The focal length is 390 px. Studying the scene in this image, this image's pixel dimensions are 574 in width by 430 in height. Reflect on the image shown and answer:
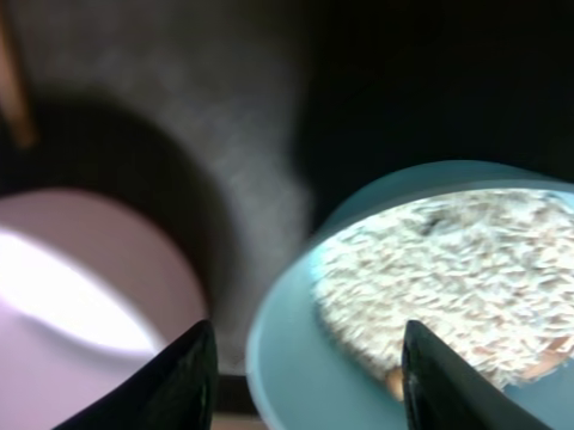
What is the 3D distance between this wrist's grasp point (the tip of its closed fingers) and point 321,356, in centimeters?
5.4

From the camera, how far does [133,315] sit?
10.8 cm

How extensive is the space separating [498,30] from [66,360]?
217 millimetres

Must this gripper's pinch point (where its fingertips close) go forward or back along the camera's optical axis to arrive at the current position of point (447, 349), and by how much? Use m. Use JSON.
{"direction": "back", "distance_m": 0.018}

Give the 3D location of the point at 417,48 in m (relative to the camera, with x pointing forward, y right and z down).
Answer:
(0.107, 0.037, -0.047)

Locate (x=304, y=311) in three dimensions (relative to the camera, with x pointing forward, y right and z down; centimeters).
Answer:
(14.1, 0.7, 3.5)

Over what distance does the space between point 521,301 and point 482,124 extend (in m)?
0.063

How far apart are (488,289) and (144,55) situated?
5.39 inches

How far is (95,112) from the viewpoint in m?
0.134

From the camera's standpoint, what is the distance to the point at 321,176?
130 mm

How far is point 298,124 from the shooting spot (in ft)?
0.405

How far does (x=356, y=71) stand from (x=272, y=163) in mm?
40

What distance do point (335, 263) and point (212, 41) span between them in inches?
3.24

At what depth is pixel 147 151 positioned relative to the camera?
13.7 cm

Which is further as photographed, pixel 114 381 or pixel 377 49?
pixel 114 381

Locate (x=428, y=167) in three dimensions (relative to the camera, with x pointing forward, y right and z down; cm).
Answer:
(12.0, 4.5, -1.5)

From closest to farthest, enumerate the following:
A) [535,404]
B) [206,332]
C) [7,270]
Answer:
[206,332], [535,404], [7,270]

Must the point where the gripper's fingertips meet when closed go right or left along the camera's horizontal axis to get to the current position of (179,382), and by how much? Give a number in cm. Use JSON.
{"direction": "left", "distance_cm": 2.4}

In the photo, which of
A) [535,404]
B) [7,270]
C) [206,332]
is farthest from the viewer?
[7,270]

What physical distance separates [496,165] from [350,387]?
3.74 inches

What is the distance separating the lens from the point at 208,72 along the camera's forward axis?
121mm

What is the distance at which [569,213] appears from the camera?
114 mm

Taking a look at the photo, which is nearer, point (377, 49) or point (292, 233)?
point (377, 49)

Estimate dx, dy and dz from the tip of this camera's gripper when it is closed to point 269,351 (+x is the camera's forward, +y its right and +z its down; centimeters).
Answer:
(2.4, -0.9, 0.7)

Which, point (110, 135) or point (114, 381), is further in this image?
point (114, 381)

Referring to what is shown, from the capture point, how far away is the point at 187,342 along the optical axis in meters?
0.081

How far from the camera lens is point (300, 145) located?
126 millimetres
